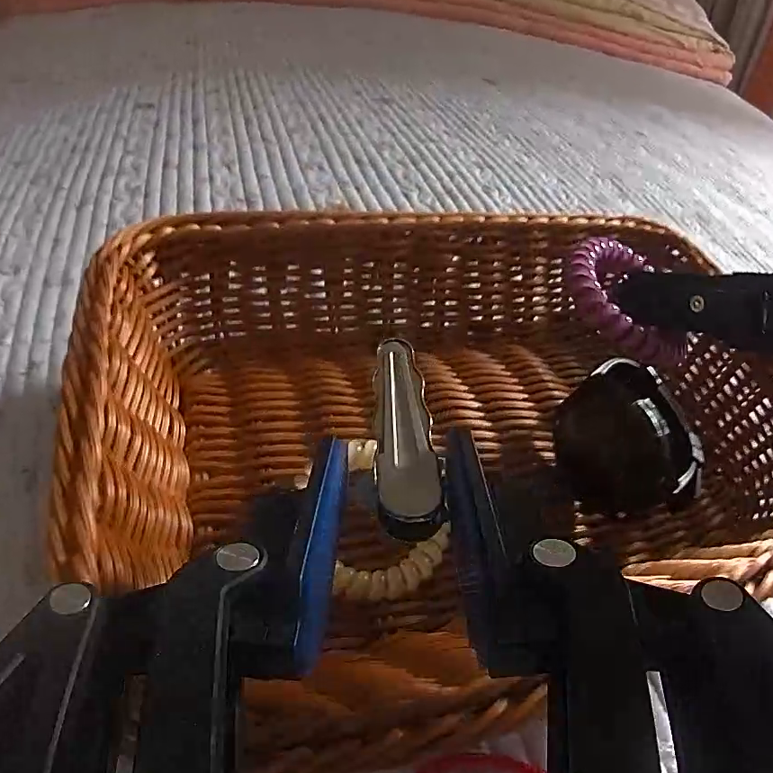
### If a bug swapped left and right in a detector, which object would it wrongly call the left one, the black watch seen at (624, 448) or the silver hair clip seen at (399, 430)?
The black watch

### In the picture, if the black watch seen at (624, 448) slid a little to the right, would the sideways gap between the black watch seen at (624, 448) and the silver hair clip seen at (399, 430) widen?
Yes

